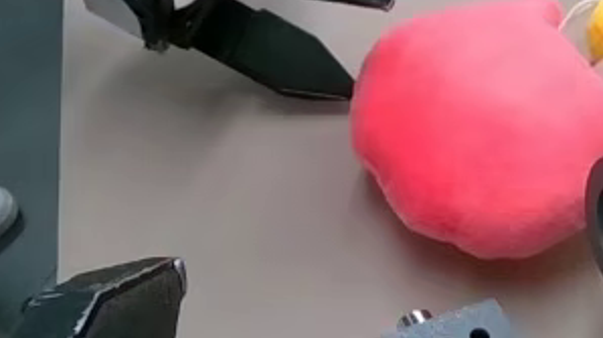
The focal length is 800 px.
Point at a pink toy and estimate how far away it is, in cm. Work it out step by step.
Location: (486, 118)
Edge pixels: (398, 213), (570, 45)
Size in the image = sqrt((570 - 398)^2 + (213 - 45)^2) = 240 px
Physical size: about 7.8 cm
Distance = focal length * physical size / size in the image = 800 * 7.8 / 240 = 26.0 cm
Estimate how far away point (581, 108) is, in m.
0.248
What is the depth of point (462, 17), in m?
0.270
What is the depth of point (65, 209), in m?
0.288
